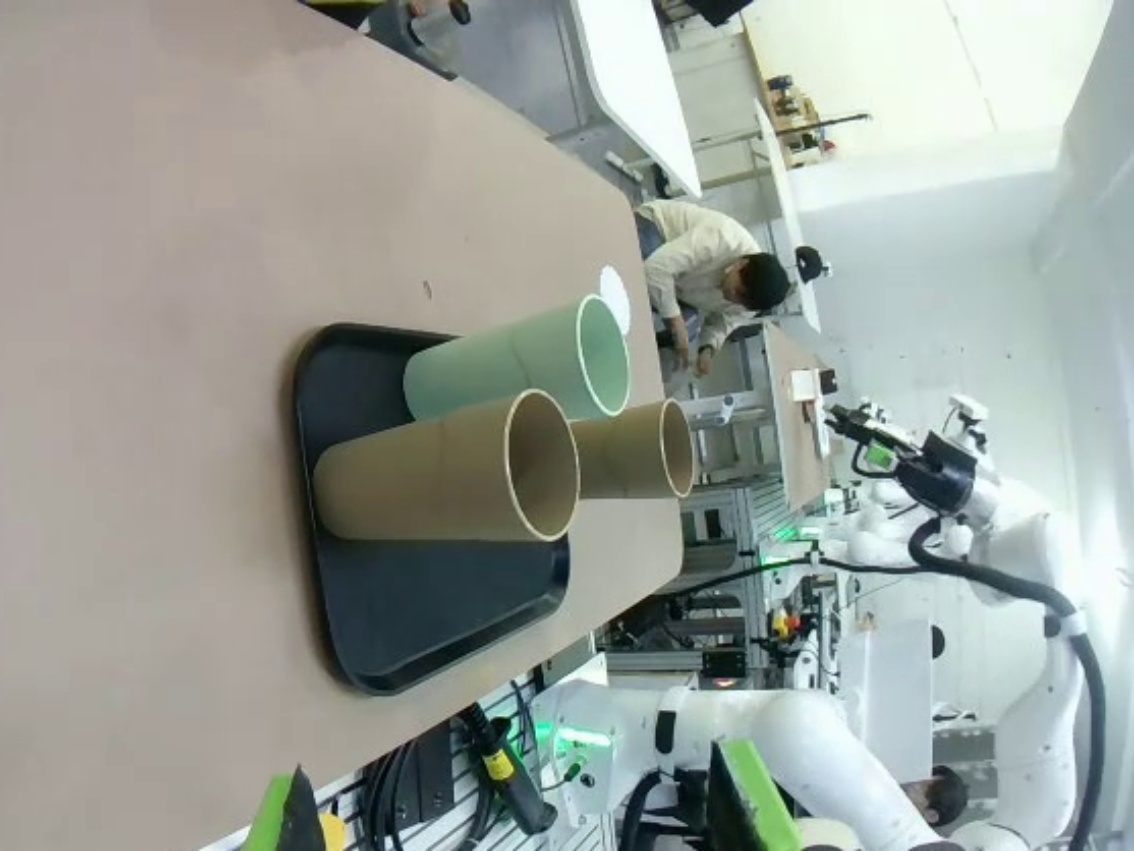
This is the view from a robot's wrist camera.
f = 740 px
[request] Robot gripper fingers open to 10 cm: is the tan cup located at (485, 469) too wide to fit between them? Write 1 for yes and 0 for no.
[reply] 0
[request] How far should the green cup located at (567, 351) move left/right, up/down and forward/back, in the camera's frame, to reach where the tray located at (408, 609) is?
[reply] left by 11.2 cm, then down by 18.1 cm, then forward by 7.2 cm
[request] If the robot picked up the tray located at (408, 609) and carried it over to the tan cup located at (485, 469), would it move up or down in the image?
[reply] up
